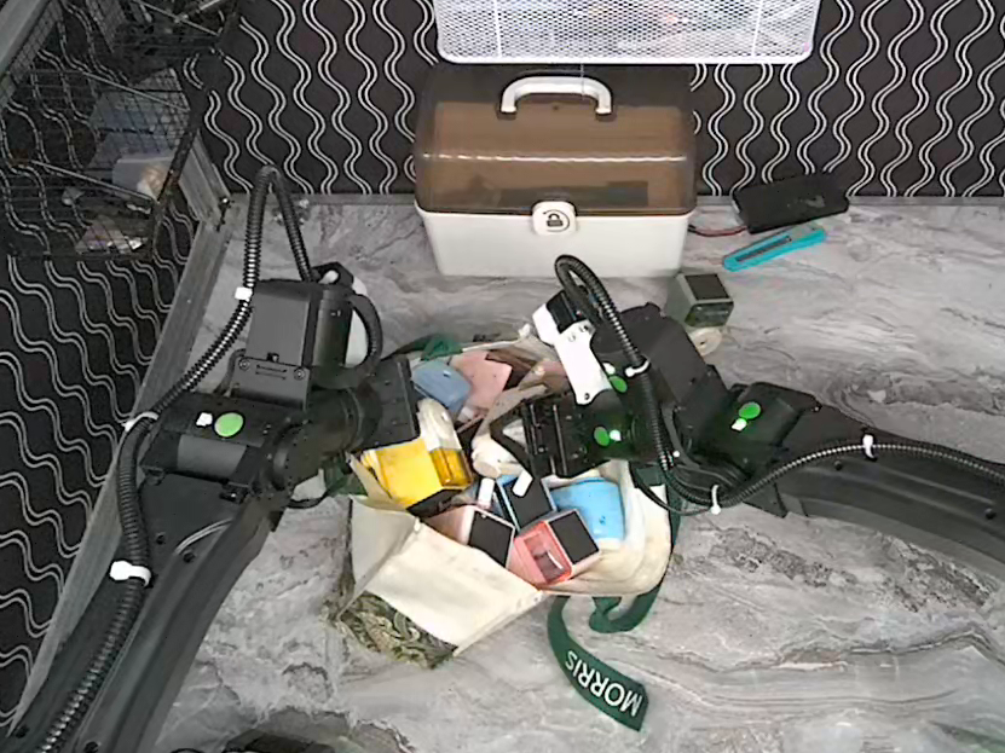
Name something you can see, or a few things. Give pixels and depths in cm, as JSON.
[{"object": "teal utility knife", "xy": [786, 244], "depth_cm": 116.6}]
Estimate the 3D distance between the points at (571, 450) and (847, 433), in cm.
22.8
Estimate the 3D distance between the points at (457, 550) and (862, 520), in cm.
31.7
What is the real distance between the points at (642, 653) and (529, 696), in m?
0.113
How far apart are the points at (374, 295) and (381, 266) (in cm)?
4.7
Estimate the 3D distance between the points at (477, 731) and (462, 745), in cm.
1.6
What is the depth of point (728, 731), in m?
0.814
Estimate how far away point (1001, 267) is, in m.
1.167
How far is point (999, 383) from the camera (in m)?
1.044
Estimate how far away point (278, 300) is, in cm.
56.9
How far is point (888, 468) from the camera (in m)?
0.544
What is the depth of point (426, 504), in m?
0.782
